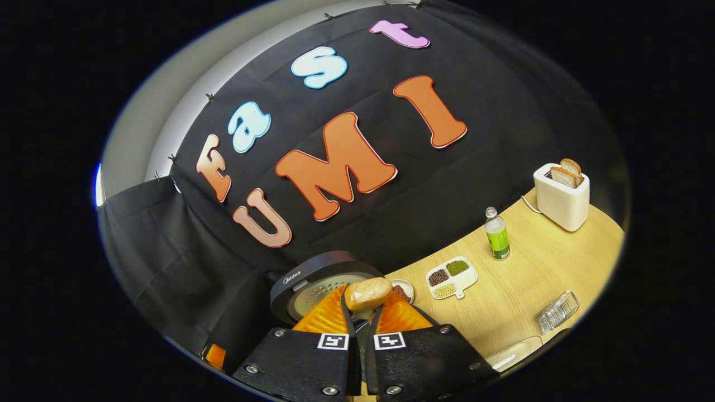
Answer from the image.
What's the depth to the green bottle at (497, 234)? Reply in plain English.
Somewhere near 378 mm.

How far does the camera sit from the open rice cooker lid at (317, 286)? Reply in plain English.
About 258 mm.

The green bottle at (497, 234) and the open rice cooker lid at (317, 286): distance? Reply in plain English.
Around 469 mm.

Compare the spot at (362, 123) with the spot at (489, 216): which one is closer to the camera? Reply in plain English.
Pretty sure it's the spot at (489, 216).

From where the camera sits, does the spot at (425, 324) lie nearer than the spot at (397, 136)? True or false?
True

depth of the spot at (367, 101)
Reply in plain English.
Looks like 529 mm.

Can you measure the spot at (362, 123) to the spot at (489, 216)? Reply in plain English.
Best guess: 525 mm.

